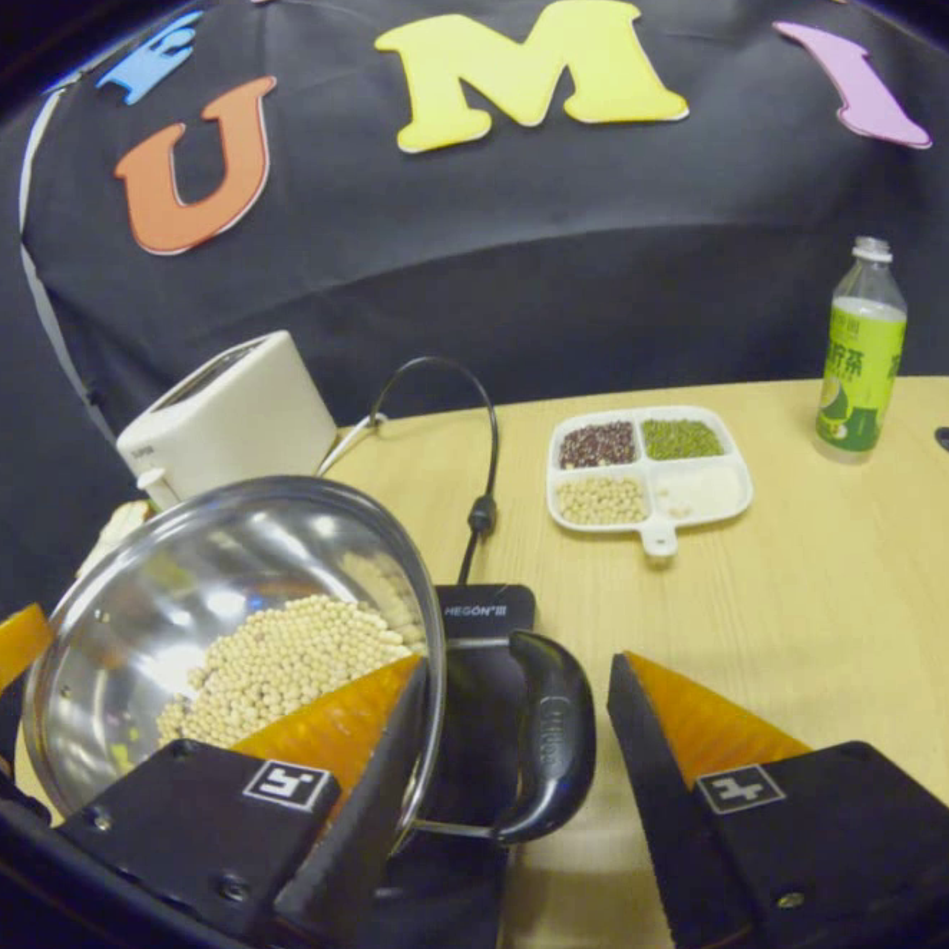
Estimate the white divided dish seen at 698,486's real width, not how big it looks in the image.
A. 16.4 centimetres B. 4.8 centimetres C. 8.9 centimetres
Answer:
A. 16.4 centimetres
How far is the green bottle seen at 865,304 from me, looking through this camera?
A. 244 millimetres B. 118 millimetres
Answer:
A. 244 millimetres
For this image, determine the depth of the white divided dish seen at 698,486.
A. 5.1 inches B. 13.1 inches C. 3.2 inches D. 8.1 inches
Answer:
B. 13.1 inches
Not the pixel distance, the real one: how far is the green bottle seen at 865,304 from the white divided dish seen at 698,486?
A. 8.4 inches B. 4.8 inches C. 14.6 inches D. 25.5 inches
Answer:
A. 8.4 inches
